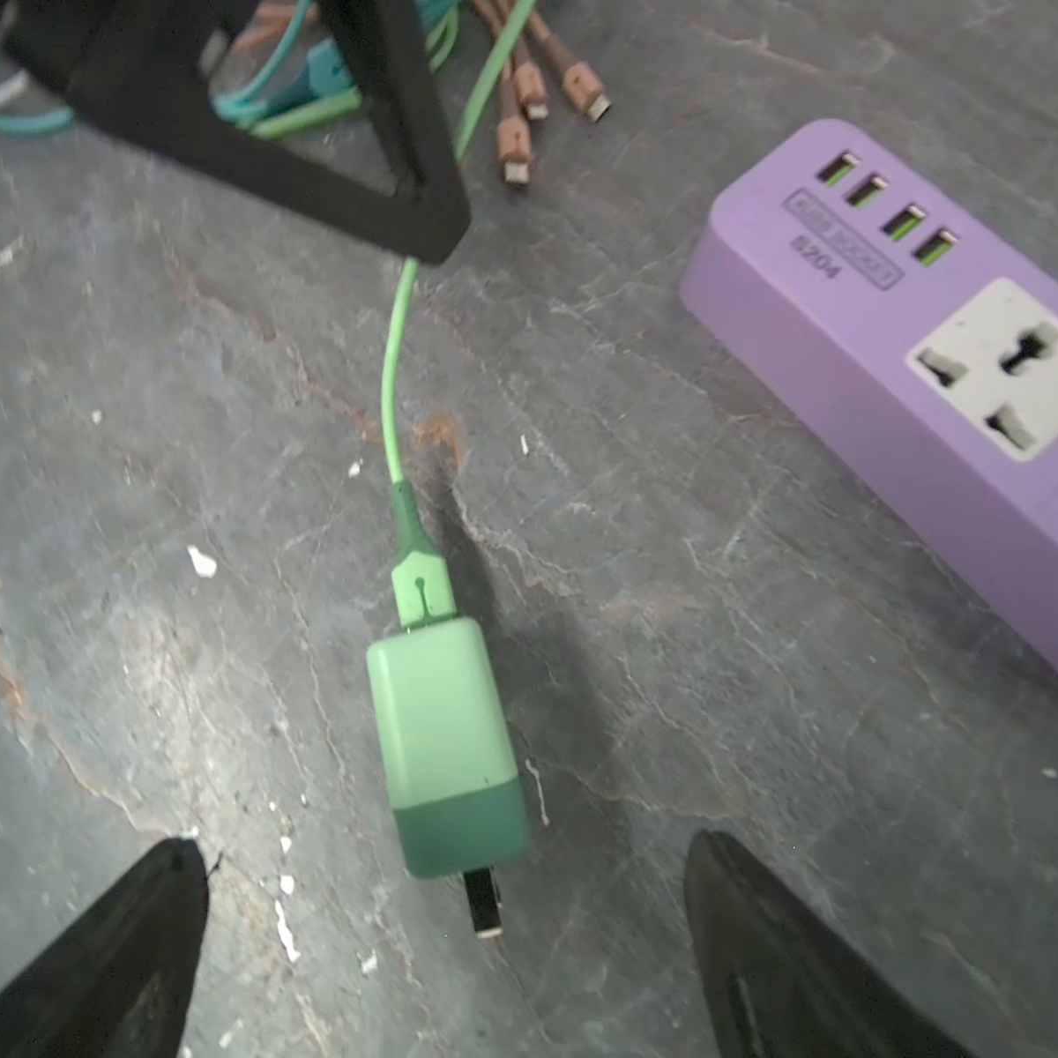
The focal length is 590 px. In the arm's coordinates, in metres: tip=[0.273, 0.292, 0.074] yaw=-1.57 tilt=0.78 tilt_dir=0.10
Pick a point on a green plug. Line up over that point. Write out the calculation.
Green plug: at (458, 806)
Spot straight below the gripper: (448, 835)
Gap right in the picture ≈ 0.002 m
Gap up in the picture ≈ 0.005 m
Picture right, in the arm's axes = (cos(yaw), sin(yaw)) = (cos(-1.57), sin(-1.57)) = (0.001, -1.000)
Picture up, in the arm's axes = (-sin(yaw), cos(yaw)) = (1.000, 0.001)
Move = gap right · picture right + gap up · picture up = 0.002 · (0.001, -1.000) + 0.005 · (1.000, 0.001) = (0.005, -0.002) m
Goal = tip + move = (0.273, 0.292) + (0.005, -0.002) = (0.278, 0.290) m
Length of the move = √(0.005² + (-0.002)²) = 0.005 m
Lined up before the move (within 0.02 m)? 0.005 < 0.02, so yes
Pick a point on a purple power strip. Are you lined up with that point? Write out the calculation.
Purple power strip: at (840, 266)
Spot straight below the gripper: (448, 835)
Gap right in the picture ≈ 0.101 m
Gap up in the picture ≈ 0.123 m
Picture right, in the arm's axes = (cos(yaw), sin(yaw)) = (cos(-1.57), sin(-1.57)) = (0.001, -1.000)
Picture up, in the arm's axes = (-sin(yaw), cos(yaw)) = (1.000, 0.001)
Move = gap right · picture right + gap up · picture up = 0.101 · (0.001, -1.000) + 0.123 · (1.000, 0.001) = (0.123, -0.101) m
Goal = tip + move = (0.273, 0.292) + (0.123, -0.101) = (0.396, 0.191) m
Length of the move = √(0.123² + (-0.101)²) = 0.159 m
Lined up (within 0.02 m)? 0.159 ≥ 0.02, so no
